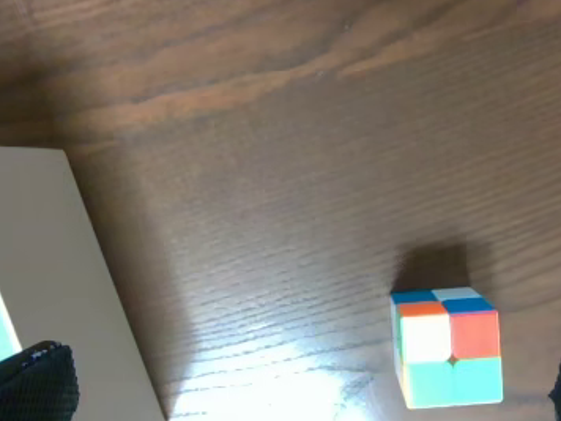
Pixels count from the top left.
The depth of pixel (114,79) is 31.6 centimeters.
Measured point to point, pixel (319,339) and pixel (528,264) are 13.6 centimeters apart.
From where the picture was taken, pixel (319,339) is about 31.7 centimeters away.
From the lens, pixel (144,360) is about 32.9 centimeters away.
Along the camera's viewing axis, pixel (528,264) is 30.1 centimeters out.
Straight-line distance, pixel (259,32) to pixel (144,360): 21.5 centimeters.
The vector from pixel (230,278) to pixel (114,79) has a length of 14.1 centimeters.
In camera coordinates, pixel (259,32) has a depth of 30.5 centimeters.
